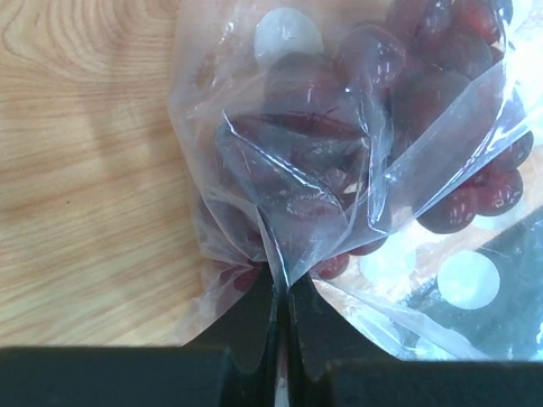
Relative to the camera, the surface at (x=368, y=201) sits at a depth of 14.1 cm.
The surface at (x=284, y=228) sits 12.8 cm from the camera.
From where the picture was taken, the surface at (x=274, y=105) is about 13.9 cm away.
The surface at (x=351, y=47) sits 14.6 cm from the camera.
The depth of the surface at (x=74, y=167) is 13.8 cm.
